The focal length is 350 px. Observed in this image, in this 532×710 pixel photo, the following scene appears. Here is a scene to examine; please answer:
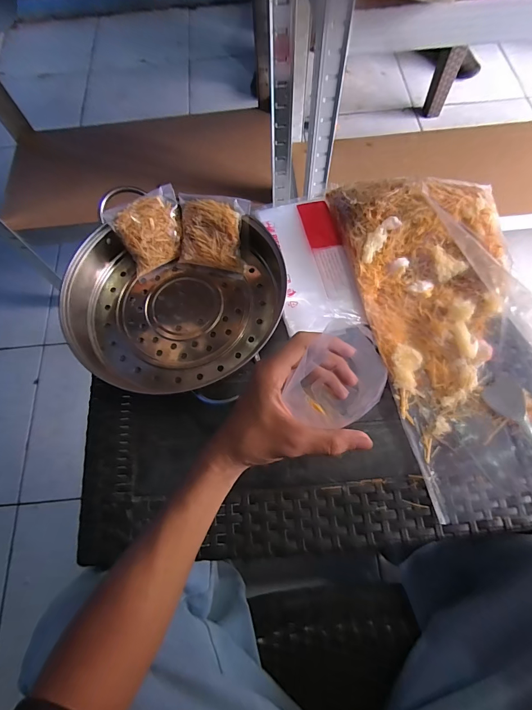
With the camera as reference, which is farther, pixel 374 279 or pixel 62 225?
pixel 62 225

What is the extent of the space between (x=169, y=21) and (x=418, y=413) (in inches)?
76.84

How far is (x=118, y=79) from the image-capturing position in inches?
53.88

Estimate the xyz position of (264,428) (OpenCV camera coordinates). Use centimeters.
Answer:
(-0.2, 5.9, 28.0)

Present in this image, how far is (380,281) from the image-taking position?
433 mm

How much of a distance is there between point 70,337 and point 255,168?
0.573 m

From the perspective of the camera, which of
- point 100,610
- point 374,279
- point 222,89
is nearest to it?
point 100,610

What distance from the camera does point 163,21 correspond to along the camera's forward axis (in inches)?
58.70

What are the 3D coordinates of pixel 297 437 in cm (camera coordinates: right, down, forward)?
(2.5, 6.6, 27.3)

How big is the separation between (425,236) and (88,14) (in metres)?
1.949

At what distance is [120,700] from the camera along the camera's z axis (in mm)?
255

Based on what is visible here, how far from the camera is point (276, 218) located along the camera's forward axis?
1.599 feet

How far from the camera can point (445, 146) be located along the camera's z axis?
2.876 feet

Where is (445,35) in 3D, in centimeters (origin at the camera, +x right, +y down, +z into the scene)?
(72.4, -129.3, 139.8)

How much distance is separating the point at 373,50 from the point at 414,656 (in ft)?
6.261

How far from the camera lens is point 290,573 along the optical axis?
2.364 ft

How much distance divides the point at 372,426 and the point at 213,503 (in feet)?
0.662

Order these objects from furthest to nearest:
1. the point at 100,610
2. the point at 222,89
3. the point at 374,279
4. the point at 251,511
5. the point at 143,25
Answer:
the point at 143,25 > the point at 222,89 > the point at 374,279 > the point at 251,511 > the point at 100,610

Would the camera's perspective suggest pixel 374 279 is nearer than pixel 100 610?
No

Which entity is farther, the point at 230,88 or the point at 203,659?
the point at 230,88

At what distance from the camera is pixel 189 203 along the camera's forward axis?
1.467 ft

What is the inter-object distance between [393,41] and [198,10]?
0.861 m

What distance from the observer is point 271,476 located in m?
0.382
